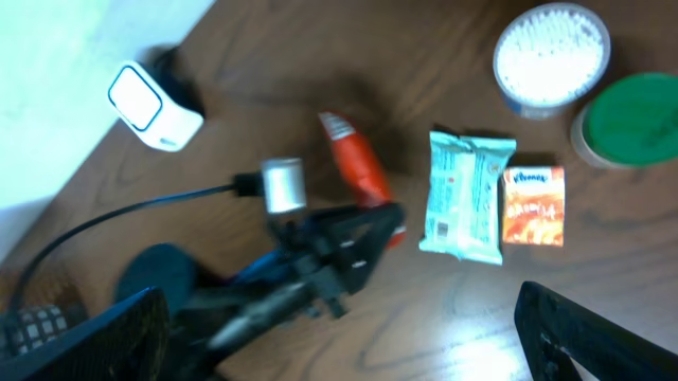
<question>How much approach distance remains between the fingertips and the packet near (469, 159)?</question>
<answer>about 26.3 centimetres</answer>
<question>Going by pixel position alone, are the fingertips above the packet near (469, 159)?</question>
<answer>no</answer>
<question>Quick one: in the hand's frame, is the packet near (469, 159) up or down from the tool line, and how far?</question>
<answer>down by 4.8 centimetres</answer>
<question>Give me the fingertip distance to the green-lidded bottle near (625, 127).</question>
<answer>about 27.5 centimetres</answer>
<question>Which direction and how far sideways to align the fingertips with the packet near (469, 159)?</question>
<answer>right by 13.6 centimetres</answer>
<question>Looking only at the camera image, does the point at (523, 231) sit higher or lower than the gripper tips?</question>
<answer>higher</answer>
